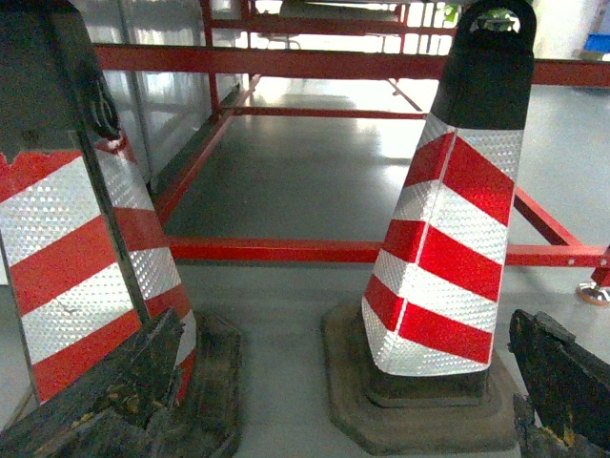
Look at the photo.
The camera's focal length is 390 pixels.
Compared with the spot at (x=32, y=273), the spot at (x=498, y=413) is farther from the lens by 23.0 centimetres.
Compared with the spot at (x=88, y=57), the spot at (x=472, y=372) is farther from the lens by 24.9 centimetres.
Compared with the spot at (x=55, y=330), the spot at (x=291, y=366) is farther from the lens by 30.2 centimetres.
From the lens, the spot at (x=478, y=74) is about 45.5 centimetres away.
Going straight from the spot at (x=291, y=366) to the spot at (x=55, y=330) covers 42.6 centimetres.
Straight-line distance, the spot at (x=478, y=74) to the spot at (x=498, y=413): 55.3 centimetres.
